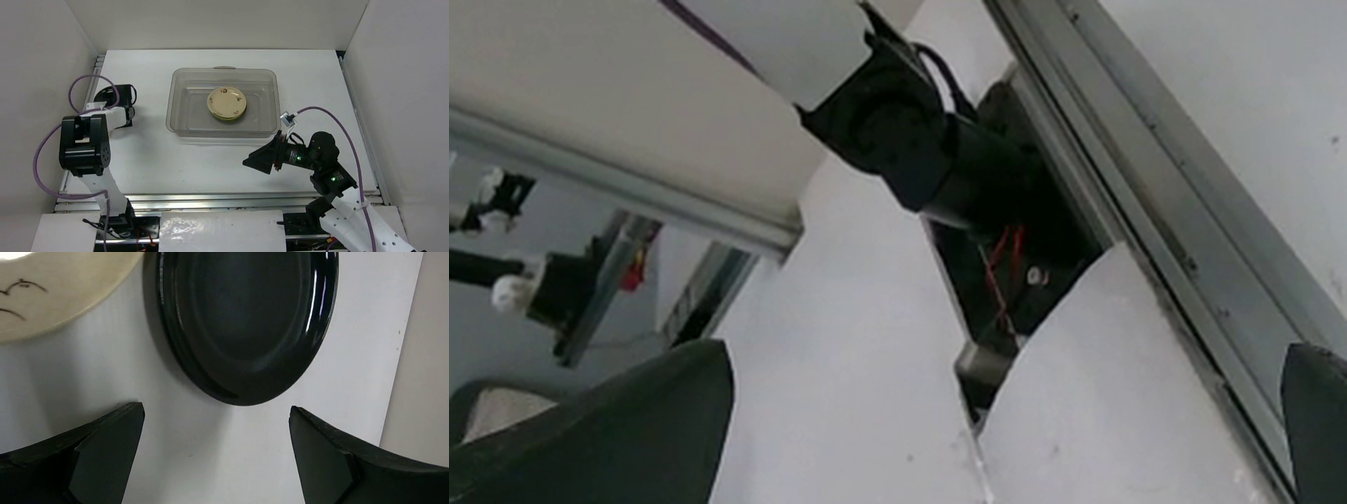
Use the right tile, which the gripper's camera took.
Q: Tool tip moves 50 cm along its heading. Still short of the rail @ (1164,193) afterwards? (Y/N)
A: N
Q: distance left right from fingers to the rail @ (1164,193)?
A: 6.9 cm right
